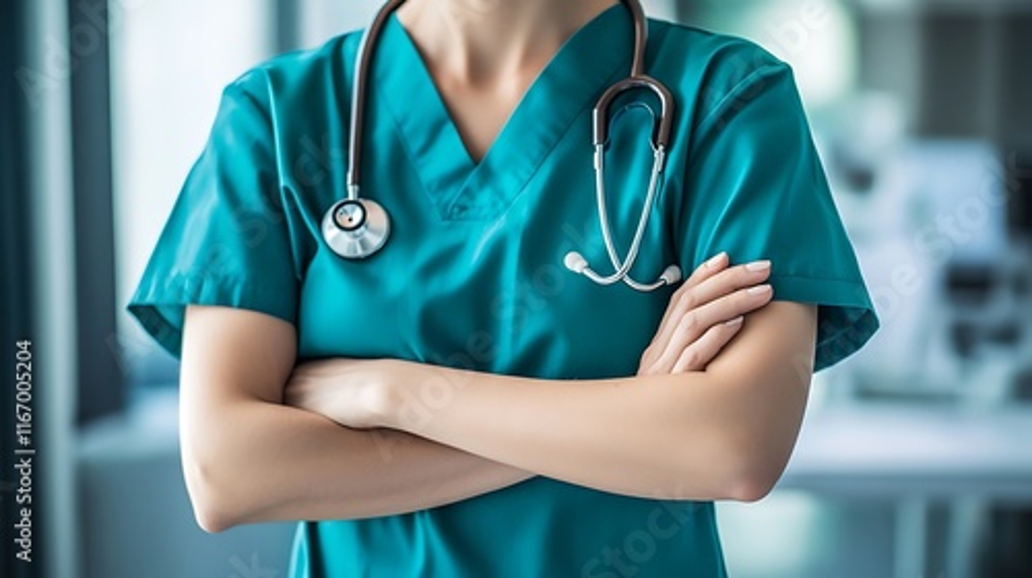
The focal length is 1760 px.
Judging by the image, how wide do you think the stethoscope ear tube is? A rough figure will do. Answer: 5 centimeters.
Please determine how far apart the stethoscope chest piece at column 356, row 228 and the stethoscope ear tube at column 632, row 85 are. A rough figure will do. Answer: 21 centimeters.
How much jaw opening does the stethoscope chest piece require? A rough figure will do. Answer: 4 centimeters.
